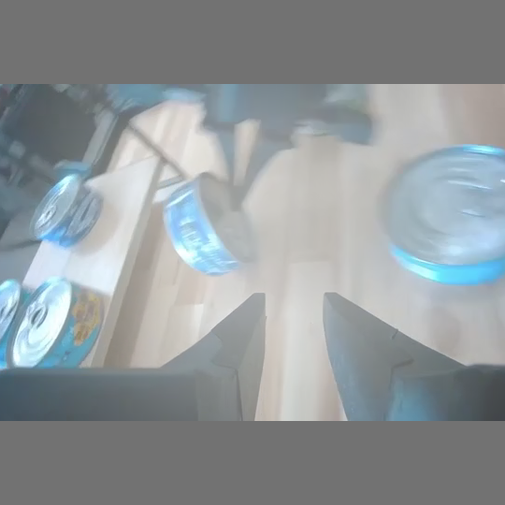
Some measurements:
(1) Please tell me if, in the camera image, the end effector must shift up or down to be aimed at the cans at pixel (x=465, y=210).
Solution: up
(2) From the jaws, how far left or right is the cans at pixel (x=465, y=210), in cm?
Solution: 10.5 centimetres to the right
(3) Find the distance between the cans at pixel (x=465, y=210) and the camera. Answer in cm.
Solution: 17.8 centimetres
